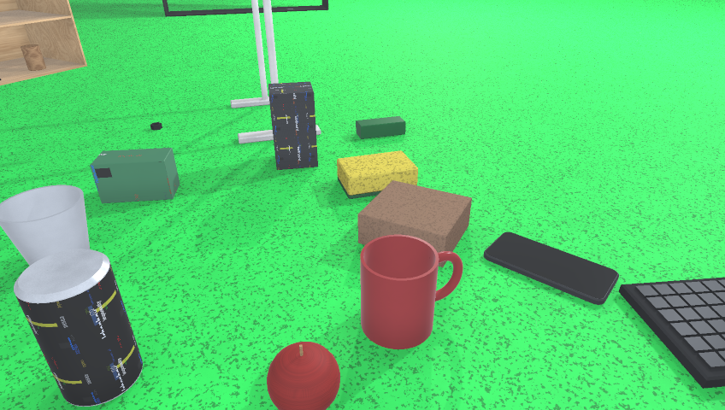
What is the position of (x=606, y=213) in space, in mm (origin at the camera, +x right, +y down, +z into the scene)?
(349, 12, 680)

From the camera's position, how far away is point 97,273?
0.37 meters

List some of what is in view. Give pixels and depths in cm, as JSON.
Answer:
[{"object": "box", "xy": [415, 215], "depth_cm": 58.9}, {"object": "sponge", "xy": [374, 172], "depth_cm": 71.3}, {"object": "phone", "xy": [553, 267], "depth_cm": 55.6}]

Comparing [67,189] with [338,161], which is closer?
[67,189]

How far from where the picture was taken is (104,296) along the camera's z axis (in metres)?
0.37

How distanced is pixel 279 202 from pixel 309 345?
0.35 meters

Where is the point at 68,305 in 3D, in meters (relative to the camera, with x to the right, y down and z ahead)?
(-0.217, 0.074, 0.351)

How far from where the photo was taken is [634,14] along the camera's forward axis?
2335 millimetres

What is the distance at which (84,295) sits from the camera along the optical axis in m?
0.36

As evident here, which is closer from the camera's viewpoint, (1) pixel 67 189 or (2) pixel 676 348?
(2) pixel 676 348

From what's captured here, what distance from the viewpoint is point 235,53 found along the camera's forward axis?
1.62 metres

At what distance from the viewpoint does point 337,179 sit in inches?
30.61

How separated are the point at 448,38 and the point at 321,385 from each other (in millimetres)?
1690

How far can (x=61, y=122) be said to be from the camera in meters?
1.02

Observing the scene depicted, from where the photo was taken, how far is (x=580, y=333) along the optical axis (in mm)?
475

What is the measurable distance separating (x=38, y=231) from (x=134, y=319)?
0.15 metres

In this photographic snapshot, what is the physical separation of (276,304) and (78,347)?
19.4 cm

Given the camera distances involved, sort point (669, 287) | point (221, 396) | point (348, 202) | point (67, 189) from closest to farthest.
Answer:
point (221, 396)
point (669, 287)
point (67, 189)
point (348, 202)
